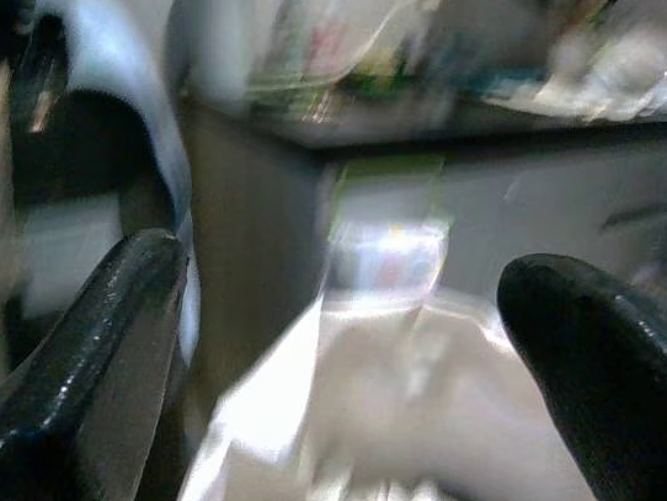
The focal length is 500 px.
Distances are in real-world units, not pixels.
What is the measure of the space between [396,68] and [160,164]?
833 millimetres

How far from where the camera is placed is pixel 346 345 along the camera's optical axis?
43.1 cm

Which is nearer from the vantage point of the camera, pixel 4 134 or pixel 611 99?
pixel 4 134

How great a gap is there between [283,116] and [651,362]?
775 millimetres

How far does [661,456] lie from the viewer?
0.214ft

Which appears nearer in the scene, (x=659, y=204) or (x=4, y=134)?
(x=4, y=134)

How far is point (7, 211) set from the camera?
24.1 centimetres

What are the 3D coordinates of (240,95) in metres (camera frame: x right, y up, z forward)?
(-0.165, 0.276, 0.872)

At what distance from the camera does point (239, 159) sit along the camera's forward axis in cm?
80.1

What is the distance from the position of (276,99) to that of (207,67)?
0.132m

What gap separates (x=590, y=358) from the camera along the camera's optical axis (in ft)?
0.251

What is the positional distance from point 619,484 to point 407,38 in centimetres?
106.6

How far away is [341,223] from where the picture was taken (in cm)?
64.3

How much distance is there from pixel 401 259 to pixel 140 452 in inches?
23.08

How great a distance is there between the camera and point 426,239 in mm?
692

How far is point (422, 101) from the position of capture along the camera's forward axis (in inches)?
39.00

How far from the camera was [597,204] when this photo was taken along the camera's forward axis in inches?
35.59

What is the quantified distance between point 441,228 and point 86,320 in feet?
2.283

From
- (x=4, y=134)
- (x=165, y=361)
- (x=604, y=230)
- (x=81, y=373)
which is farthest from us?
(x=604, y=230)

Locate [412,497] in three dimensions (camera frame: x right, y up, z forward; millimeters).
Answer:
(75, -235, 484)

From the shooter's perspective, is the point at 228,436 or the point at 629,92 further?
the point at 629,92

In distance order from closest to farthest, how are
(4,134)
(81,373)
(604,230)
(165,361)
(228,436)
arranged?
(81,373) < (165,361) < (4,134) < (228,436) < (604,230)

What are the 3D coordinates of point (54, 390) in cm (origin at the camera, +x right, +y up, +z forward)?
(-3.2, -1.6, 5.6)
